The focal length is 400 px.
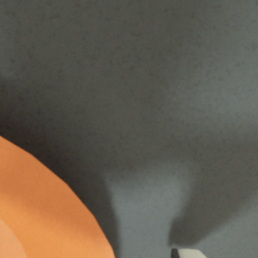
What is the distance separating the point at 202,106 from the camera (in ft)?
0.404

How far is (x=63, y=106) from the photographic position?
11.9 centimetres

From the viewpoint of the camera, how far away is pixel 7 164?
10.6 centimetres

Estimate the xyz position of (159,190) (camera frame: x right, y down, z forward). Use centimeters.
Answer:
(1.0, 2.0, 13.3)

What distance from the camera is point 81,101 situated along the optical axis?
0.391 feet

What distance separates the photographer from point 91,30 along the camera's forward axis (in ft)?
0.367

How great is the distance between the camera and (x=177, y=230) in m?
0.139

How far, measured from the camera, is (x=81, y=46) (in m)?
0.113

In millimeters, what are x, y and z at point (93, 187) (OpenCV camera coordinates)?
(-12, 19, 130)

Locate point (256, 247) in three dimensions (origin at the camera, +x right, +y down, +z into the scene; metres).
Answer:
(0.044, 0.042, 0.145)

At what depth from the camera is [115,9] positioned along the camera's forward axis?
0.363 feet

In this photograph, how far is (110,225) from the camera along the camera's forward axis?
0.447 ft
